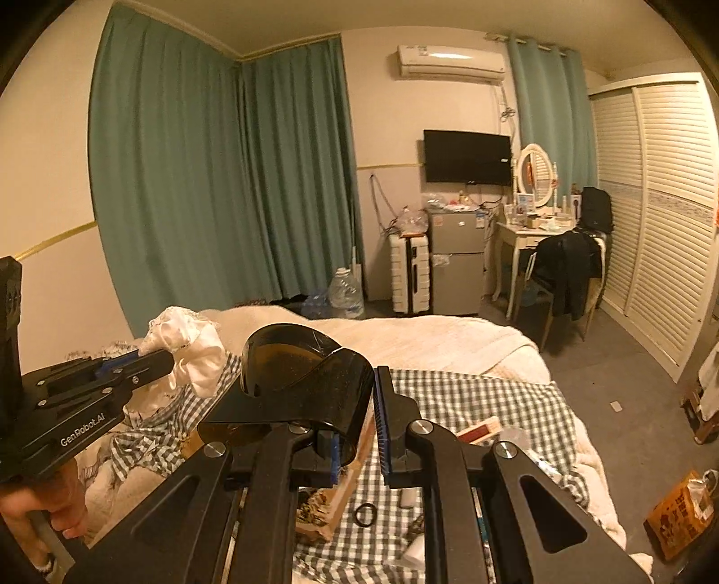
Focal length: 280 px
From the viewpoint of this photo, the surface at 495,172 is 185.2 cm away.
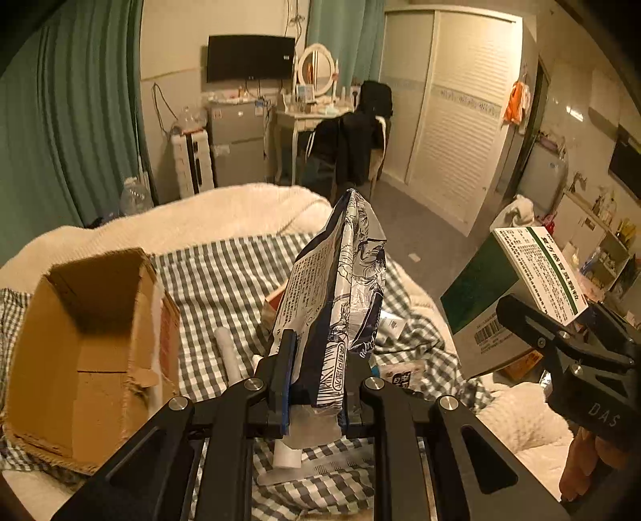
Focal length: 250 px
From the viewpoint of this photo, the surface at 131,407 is 13.8 cm away.
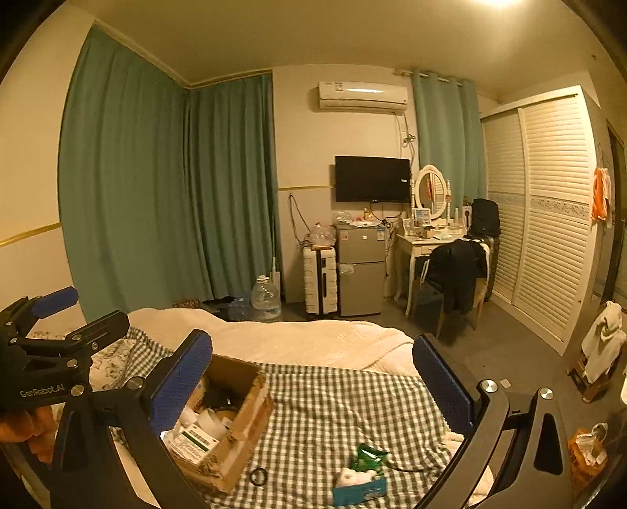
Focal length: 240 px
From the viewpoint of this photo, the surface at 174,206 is 195.8 cm away.
